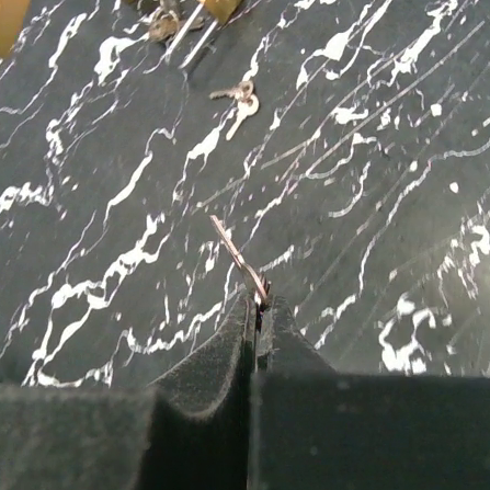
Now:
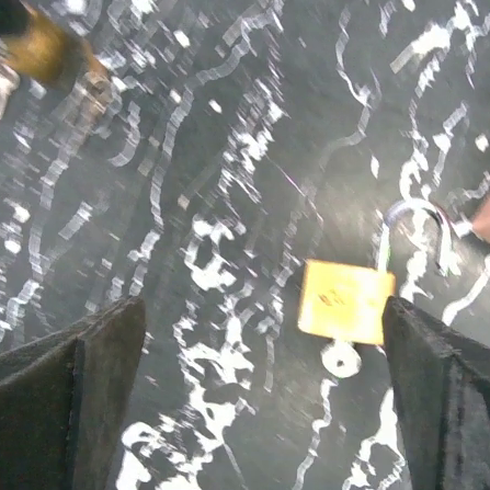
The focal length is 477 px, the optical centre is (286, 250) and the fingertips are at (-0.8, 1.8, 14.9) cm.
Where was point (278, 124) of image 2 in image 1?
out of view
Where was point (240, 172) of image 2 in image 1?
[462, 261]
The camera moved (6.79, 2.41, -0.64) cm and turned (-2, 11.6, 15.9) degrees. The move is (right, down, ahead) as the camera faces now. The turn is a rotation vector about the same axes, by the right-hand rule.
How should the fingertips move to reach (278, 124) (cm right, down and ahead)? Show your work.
Match in image 1: out of view, so can't triangulate
Estimated depth ~ 28.2 cm
Right of the camera = (x - centre x) * depth / focal length = (278 - 286) * 28.2 / 477 = -0.5 cm
Down from the camera = (y - centre y) * depth / focal length = (124 - 250) * 28.2 / 477 = -7.4 cm
Offset = (right, down, depth) - fingertips = (-0.5, -7.4, 28.2) - (-0.8, 1.8, 14.9) = (0.3, -9.2, 13.3) cm
Between the fingers? no
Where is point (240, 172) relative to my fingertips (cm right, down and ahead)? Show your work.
Match in image 1: (462, 261)
Lens distortion: small
Corrected for the turn = (462, 261) rotated by (2, -11.6, -15.9) degrees = (354, 211)
Disparity in x = 354 - 240 = 114 px
Pixels from centre = 354 - 286 = 68 px
Depth = (focal length * move right - pixels from centre * move ahead) / disparity = (477 * 6.79 - 68 * (-0.64)) / 114 = (3238.83 - (-43.52)) / 114 = 3282.35 / 114 = 28.8 cm
Right of the camera = (x - centre x) * depth / focal length = (240 - 286) * 28.8 / 477 = -2.8 cm
Down from the camera = (y - centre y) * depth / focal length = (172 - 250) * 28.8 / 477 = -4.7 cm
Offset = (right, down, depth) - fingertips = (-2.8, -4.7, 28.8) - (-0.8, 1.8, 14.9) = (-2.0, -6.5, 13.9) cm
Between the fingers? no
